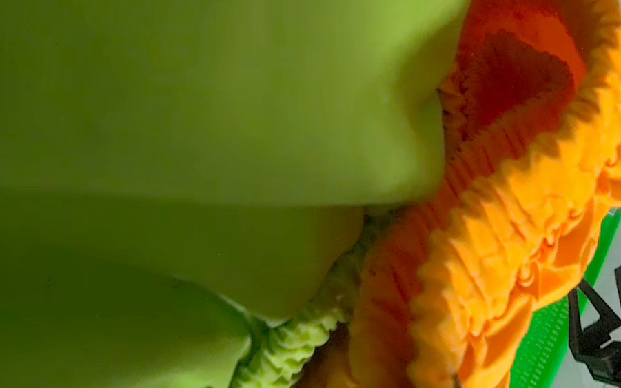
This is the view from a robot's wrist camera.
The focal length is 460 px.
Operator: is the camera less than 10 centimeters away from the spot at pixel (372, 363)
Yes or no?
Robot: Yes
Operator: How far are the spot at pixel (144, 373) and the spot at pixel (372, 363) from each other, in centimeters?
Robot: 3.3
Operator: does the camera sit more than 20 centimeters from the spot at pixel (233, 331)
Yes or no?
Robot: No
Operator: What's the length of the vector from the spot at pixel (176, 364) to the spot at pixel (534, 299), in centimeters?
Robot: 6.8
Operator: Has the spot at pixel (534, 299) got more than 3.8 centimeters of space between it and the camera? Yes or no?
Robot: Yes
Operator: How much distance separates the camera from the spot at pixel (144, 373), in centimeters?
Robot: 7.7
